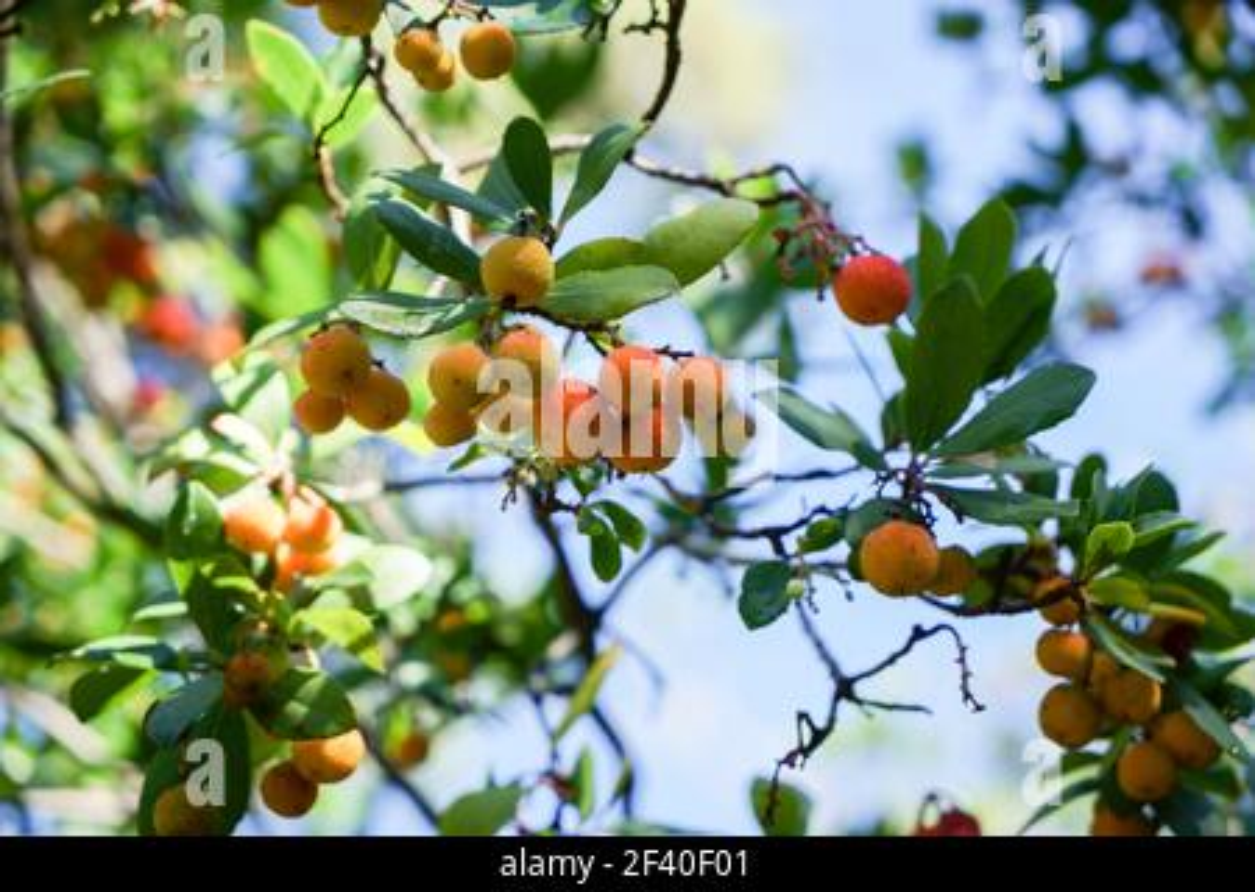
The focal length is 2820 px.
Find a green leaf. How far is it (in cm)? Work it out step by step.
Position in the image: (944, 363)
Edge pixels: (924, 447), (963, 280)
Size in the image = sqrt((963 - 924)**2 + (447 - 280)**2) = 171 px
Actual size ~ 4.4 cm
Depth = focal length * actual size / size in the image = 2820 * 4.4 / 171 = 72.6 cm
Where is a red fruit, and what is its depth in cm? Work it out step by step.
Position in the image: (874, 291)
Edge pixels: (835, 285), (910, 294)
Size in the image = sqrt((910 - 835)**2 + (294 - 285)**2) = 76 px
Actual size ~ 2.0 cm
Depth = focal length * actual size / size in the image = 2820 * 2.0 / 76 = 74.2 cm
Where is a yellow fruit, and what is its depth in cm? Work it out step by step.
Position in the image: (899, 558)
Edge pixels: (860, 558), (938, 558)
Size in the image = 938 - 860 = 78 px
Actual size ~ 1.9 cm
Depth = focal length * actual size / size in the image = 2820 * 1.9 / 78 = 68.7 cm
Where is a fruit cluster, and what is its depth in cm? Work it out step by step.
Position in the image: (1114, 712)
Edge pixels: (1044, 583), (1153, 832)
Size in the image = sqrt((1153 - 1044)**2 + (832 - 583)**2) = 272 px
Actual size ~ 7.4 cm
Depth = focal length * actual size / size in the image = 2820 * 7.4 / 272 = 76.7 cm
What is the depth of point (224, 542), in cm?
77.0
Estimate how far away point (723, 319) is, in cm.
97.4
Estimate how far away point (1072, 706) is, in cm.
76.9
